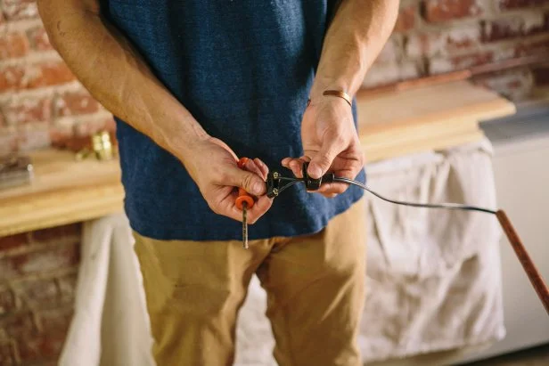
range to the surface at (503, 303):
84.8 inches.
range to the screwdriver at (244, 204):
55.3 inches.
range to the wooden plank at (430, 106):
82.0 inches.
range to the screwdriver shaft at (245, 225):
55.5 inches.
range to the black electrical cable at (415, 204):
61.2 inches.
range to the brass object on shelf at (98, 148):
79.9 inches.
